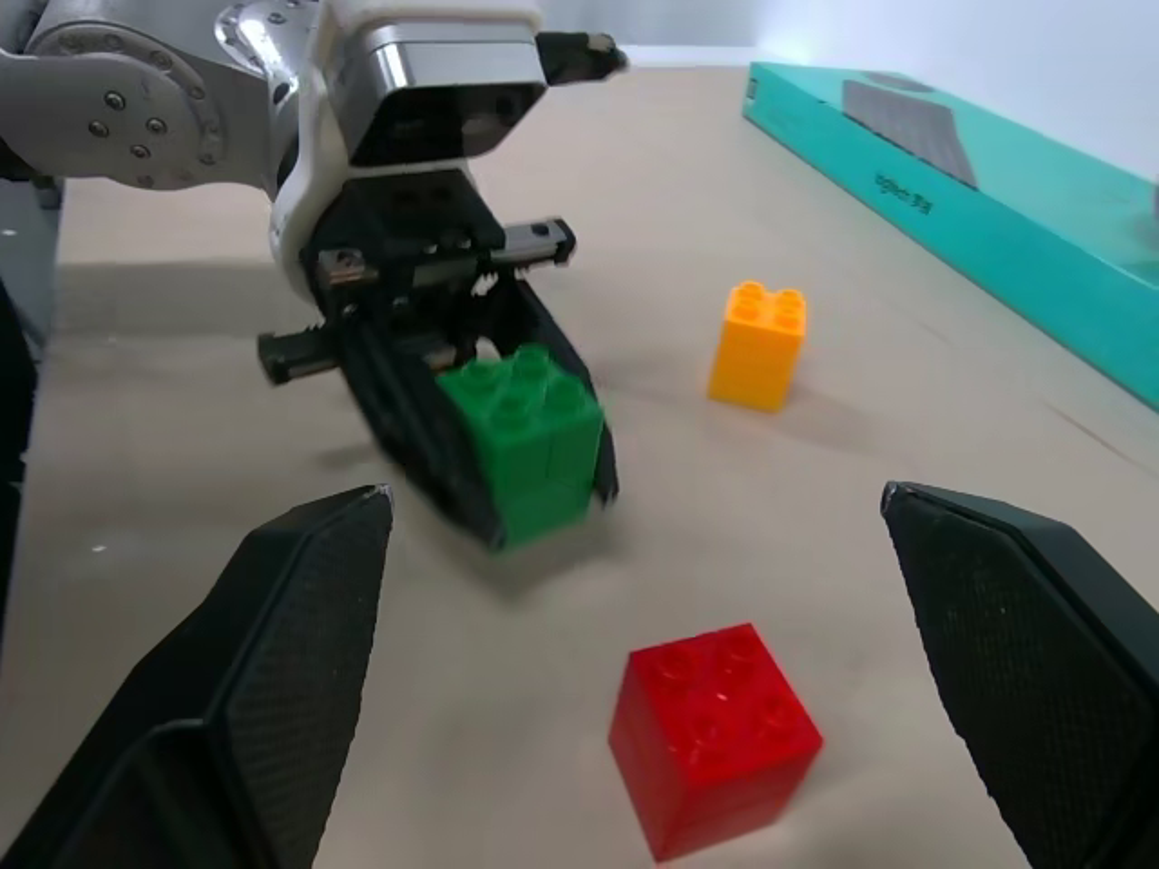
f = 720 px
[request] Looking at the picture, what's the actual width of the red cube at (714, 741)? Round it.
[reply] About 4 centimeters
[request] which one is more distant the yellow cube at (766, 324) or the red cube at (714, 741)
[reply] The yellow cube
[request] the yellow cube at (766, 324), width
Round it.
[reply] About 3 centimeters
